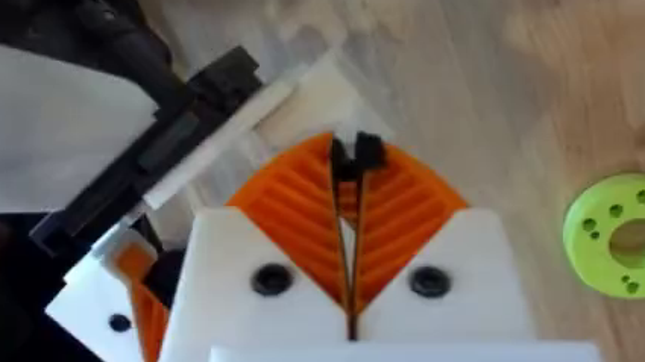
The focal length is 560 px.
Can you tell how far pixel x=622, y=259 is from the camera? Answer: around 38.1cm
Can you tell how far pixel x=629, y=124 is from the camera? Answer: around 36.5cm
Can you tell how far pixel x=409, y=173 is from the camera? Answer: around 16.5cm
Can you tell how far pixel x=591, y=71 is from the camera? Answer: around 35.8cm
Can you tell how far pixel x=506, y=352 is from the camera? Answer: around 10.3cm
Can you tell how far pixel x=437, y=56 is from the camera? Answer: around 37.1cm
